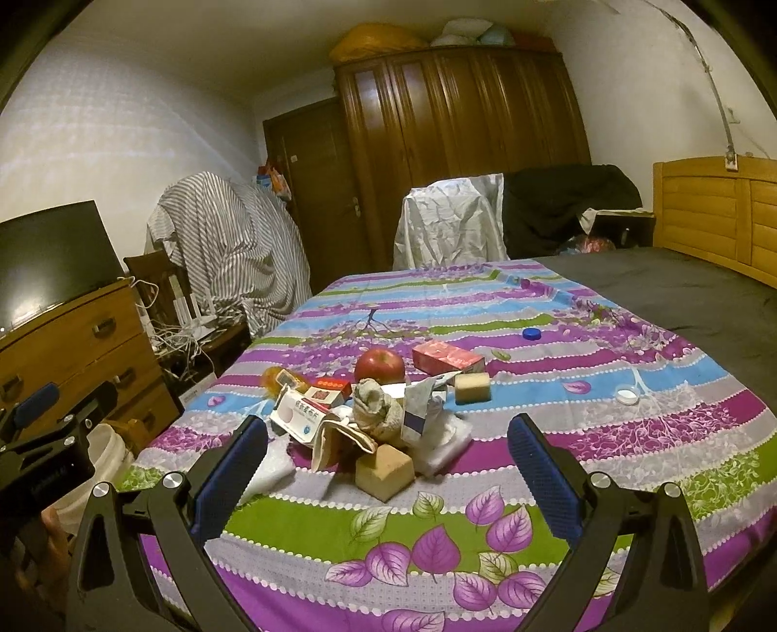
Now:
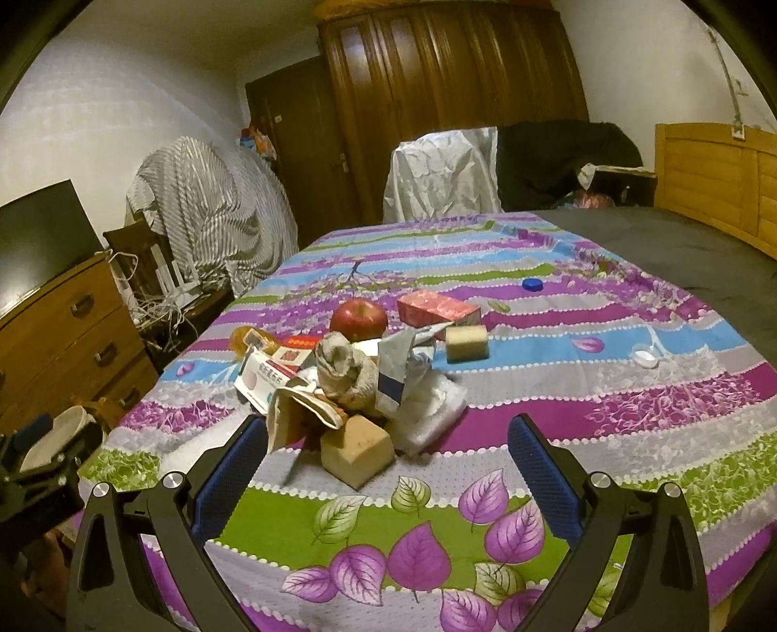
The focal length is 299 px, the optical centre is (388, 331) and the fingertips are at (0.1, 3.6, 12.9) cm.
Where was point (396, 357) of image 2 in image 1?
[420, 399]
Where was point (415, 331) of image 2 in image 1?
[433, 379]
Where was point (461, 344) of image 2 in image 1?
[468, 389]
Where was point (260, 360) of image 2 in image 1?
[296, 398]
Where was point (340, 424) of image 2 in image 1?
[374, 450]
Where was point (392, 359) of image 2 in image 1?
[417, 401]
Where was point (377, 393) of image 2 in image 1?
[402, 427]
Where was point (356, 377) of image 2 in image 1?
[385, 414]
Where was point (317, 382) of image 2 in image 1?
[351, 418]
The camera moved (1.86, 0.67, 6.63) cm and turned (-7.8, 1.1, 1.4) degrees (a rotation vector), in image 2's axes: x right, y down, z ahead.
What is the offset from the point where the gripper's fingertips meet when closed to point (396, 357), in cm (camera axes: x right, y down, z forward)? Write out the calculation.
Match in image 1: (420, 399)
Lens distortion: small
Corrected for the turn = (420, 399) rotated by (7.8, -1.1, -1.4) degrees = (415, 356)
Disparity in x = 415 − 396 = 19 px
Pixels from centre = 415 − 388 = 27 px
Depth = (focal length × move right − pixels from centre × move ahead) ÷ disparity = (299 × 1.86 − 27 × 6.63) ÷ 19 = (556.14 − 179.01) ÷ 19 = 377.13 ÷ 19 = 19.8 cm
Right of the camera = (x − centre x) × depth ÷ focal length = (396 − 388) × 19.8 ÷ 299 = 0.5 cm
Down from the camera = (y − centre y) × depth ÷ focal length = (357 − 331) × 19.8 ÷ 299 = 1.7 cm
From the fingertips = (right, down, depth) − fingertips = (0.5, 1.7, 19.8) − (0.1, 3.6, 12.9) = (0.4, -1.9, 6.9) cm
Between the fingers? no
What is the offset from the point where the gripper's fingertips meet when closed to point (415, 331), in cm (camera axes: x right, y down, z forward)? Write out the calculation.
Match in image 1: (433, 379)
Lens distortion: too large to triangulate
Depth by eye ≈ 19.7 cm
Right of the camera = (x − centre x) × depth ÷ focal length = (415 − 388) × 19.7 ÷ 299 = 1.8 cm
Down from the camera = (y − centre y) × depth ÷ focal length = (331 − 331) × 19.7 ÷ 299 = 0.0 cm
From the fingertips = (right, down, depth) − fingertips = (1.8, 0.0, 19.7) − (0.1, 3.6, 12.9) = (1.7, -3.6, 6.8) cm
Between the fingers? no
